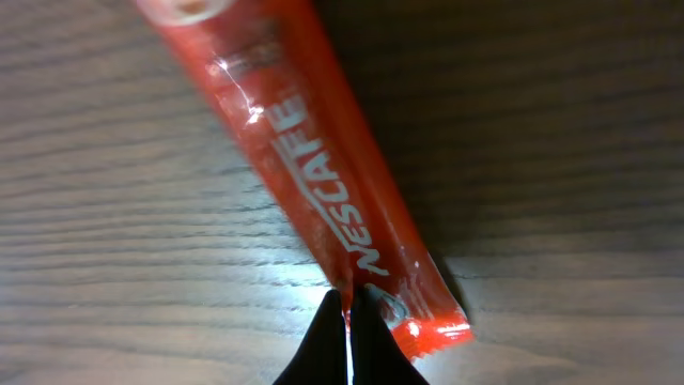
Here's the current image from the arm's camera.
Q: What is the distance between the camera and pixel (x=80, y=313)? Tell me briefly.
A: In this image, the depth of pixel (x=80, y=313) is roughly 0.118 m.
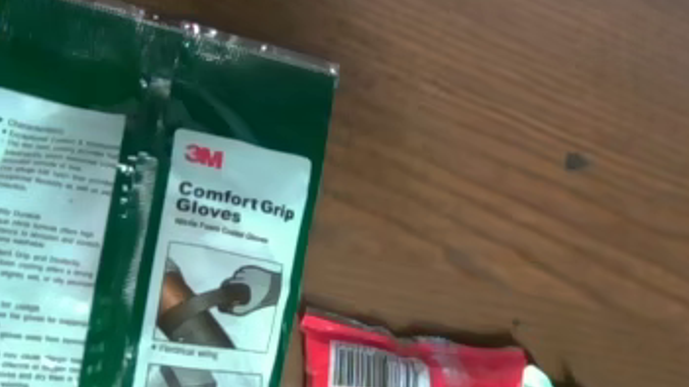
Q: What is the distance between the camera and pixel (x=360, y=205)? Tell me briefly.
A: In this image, the depth of pixel (x=360, y=205) is roughly 0.302 m.
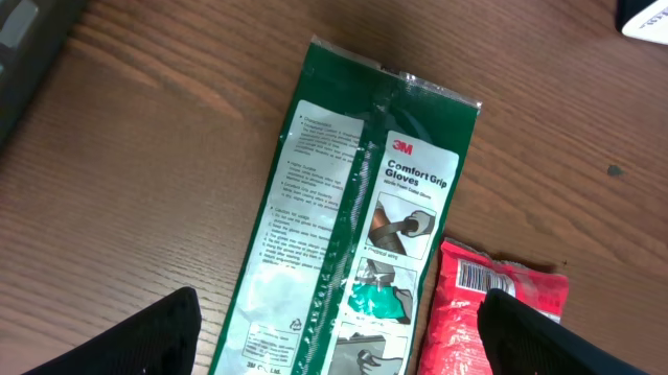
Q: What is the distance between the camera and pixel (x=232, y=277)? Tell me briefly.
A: In this image, the depth of pixel (x=232, y=277) is roughly 0.238 m.
